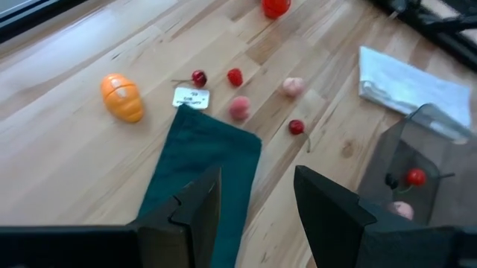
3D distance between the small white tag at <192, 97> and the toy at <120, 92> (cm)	9.7
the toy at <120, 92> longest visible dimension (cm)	6.4
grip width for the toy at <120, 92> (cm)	4.2
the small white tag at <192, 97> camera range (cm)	35.6
